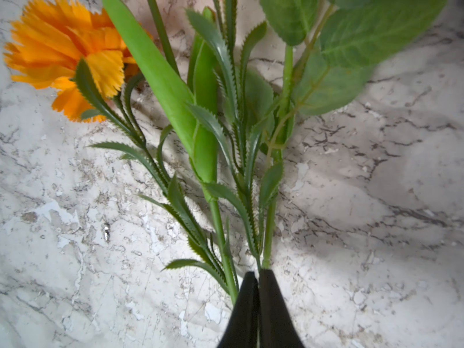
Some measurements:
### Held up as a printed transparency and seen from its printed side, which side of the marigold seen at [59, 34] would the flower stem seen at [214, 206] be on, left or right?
Right

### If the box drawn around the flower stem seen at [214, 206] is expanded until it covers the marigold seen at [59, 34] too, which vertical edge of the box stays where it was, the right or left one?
Right

